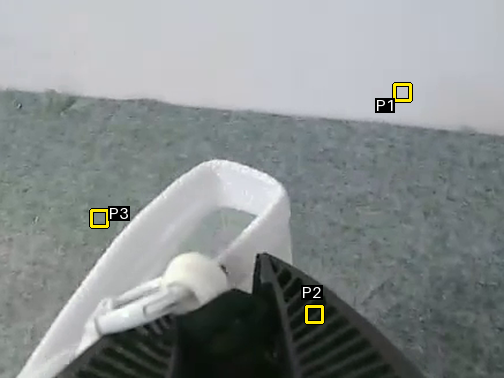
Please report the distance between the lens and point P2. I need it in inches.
4.2 in
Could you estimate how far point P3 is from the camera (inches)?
20.8 in
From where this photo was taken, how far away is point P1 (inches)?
20.0 in
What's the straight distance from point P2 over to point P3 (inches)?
17.8 in
